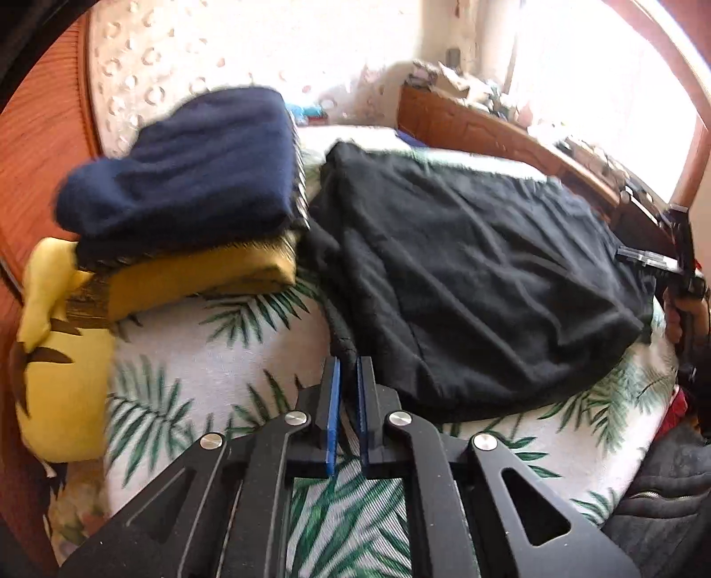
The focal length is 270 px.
> Work out how far the point at (232,158) is from the camera's viewpoint. [meters] Tell me briefly.
That's 0.139 m.
> Need depth of the point at (176,376) from the camera. [meters] Tell me briefly.
Maybe 0.125 m.
> How much is the distance from the point at (137,166) to the point at (468,405)? [meters] Tell me briefly.
About 0.250 m.
> How far into the scene is the point at (473,447), counting from the camera? [meters] Tell me briefly.
Maybe 0.061 m.
